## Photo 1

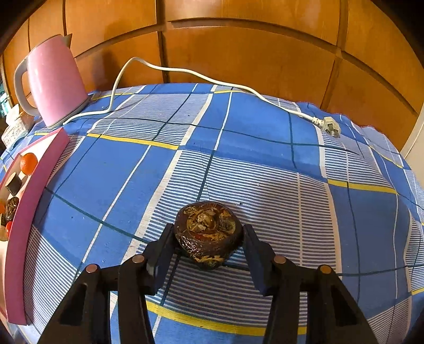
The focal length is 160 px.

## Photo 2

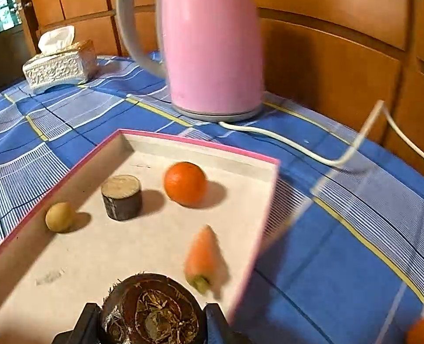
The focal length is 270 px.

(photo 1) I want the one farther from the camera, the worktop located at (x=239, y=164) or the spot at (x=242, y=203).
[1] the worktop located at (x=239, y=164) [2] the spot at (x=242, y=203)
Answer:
[1]
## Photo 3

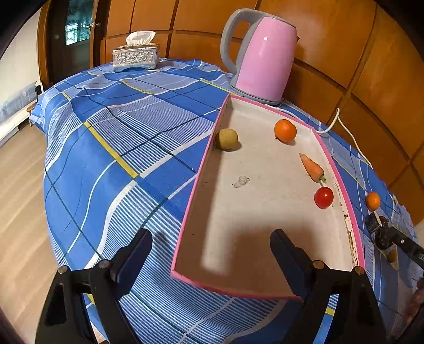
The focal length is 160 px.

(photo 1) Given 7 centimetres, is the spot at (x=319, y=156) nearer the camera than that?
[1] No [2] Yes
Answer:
[1]
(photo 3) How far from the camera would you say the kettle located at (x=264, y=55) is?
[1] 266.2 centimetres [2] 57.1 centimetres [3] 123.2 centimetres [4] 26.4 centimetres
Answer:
[4]
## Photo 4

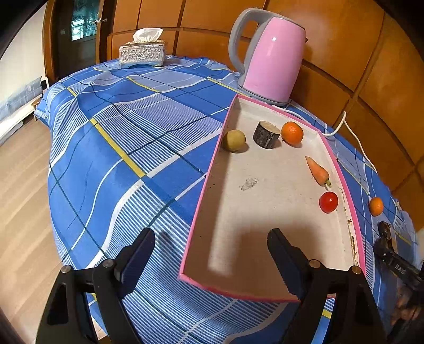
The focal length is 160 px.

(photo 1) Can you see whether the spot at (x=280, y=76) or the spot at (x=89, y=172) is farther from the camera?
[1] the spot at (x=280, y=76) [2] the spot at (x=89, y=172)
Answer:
[1]
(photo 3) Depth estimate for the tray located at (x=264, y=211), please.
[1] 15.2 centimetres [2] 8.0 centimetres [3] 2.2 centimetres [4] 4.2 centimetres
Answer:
[1]
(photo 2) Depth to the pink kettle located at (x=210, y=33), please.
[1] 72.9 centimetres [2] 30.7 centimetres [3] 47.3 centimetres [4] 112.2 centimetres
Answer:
[2]
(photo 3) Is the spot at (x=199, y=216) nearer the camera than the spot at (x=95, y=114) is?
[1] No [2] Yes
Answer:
[2]
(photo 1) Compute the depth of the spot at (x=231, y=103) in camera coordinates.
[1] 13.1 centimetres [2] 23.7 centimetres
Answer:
[2]
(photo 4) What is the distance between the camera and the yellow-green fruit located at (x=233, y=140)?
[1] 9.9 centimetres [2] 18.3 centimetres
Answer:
[2]
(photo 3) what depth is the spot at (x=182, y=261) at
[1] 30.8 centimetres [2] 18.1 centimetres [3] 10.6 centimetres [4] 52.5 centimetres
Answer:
[3]
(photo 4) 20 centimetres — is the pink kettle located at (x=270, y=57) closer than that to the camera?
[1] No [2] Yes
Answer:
[1]
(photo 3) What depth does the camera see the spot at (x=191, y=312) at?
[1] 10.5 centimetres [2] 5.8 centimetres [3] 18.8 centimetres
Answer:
[1]
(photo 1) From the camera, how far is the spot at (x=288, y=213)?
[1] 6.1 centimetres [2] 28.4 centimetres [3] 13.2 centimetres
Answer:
[3]
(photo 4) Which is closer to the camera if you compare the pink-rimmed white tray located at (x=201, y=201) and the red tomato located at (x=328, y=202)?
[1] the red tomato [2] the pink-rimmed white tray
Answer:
[2]
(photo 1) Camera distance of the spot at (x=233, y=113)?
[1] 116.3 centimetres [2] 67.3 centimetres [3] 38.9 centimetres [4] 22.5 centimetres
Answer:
[4]
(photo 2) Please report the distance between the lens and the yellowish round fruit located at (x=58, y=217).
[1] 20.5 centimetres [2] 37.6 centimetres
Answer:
[1]
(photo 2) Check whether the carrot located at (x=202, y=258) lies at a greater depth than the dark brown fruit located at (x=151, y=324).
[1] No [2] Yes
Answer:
[2]
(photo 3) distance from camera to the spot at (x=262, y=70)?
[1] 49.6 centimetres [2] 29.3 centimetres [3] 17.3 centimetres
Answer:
[2]
